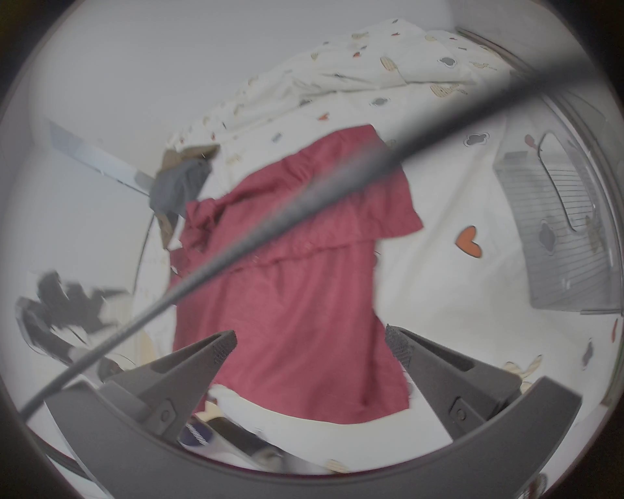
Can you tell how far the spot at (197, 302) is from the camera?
about 34.1 centimeters
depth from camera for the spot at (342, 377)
about 16.1 centimeters
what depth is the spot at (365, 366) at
about 15.4 centimeters
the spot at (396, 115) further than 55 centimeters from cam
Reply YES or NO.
NO
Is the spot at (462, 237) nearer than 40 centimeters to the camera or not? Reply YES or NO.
YES
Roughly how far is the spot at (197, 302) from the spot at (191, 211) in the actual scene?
about 28.9 centimeters
